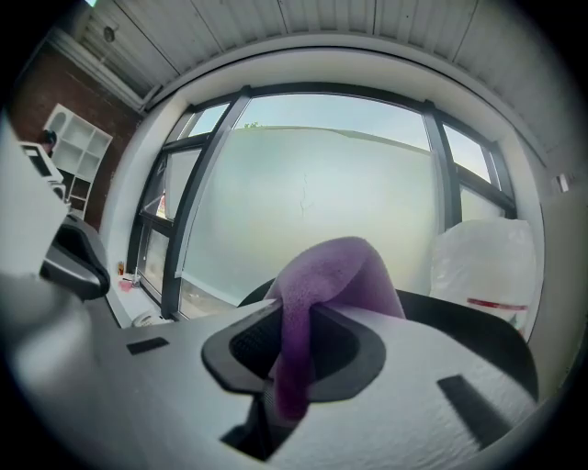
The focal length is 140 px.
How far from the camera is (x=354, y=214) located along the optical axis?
726mm

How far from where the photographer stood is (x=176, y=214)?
842 millimetres

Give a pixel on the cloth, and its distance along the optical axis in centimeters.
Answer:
(335, 274), 9.8 centimeters

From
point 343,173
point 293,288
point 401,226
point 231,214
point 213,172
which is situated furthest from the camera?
point 213,172

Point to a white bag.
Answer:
(482, 267)

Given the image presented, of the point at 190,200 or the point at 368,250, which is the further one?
the point at 190,200

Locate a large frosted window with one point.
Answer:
(312, 212)

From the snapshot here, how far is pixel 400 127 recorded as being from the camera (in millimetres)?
772

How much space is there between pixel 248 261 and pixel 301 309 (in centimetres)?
77.9

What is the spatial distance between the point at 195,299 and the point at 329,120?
1704mm

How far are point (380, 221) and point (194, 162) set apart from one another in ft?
5.44

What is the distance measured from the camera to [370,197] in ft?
2.37

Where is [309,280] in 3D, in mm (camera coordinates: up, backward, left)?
(-35, -95, -10)

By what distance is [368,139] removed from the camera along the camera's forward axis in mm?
774

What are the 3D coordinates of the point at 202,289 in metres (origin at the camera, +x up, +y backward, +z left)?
(-0.415, -0.841, 0.661)

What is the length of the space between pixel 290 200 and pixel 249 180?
341 mm

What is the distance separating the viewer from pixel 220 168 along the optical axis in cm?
96.7

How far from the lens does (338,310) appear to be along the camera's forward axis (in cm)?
7.9

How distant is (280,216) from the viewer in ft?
2.63
